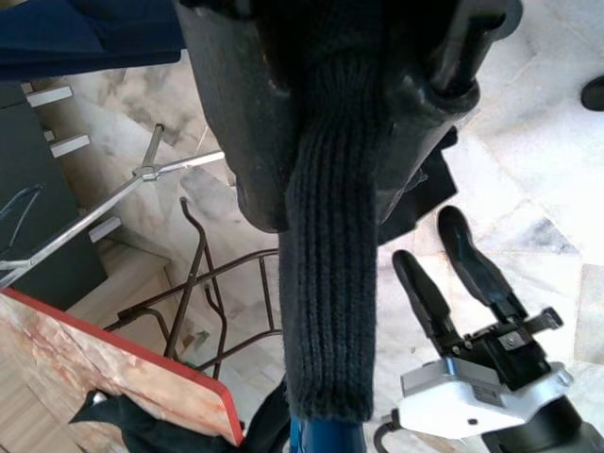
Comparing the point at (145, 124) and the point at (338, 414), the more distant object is the point at (145, 124).
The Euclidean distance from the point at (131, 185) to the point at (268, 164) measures 95.4 centimeters.
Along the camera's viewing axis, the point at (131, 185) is 92.1 centimeters out.
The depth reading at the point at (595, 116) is 72.5 centimeters.
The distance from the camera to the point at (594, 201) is 80.2 centimeters.
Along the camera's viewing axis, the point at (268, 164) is 6.6 centimeters out.
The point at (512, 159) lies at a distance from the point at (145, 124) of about 112.4 centimeters.
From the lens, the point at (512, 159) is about 83.1 centimeters away.
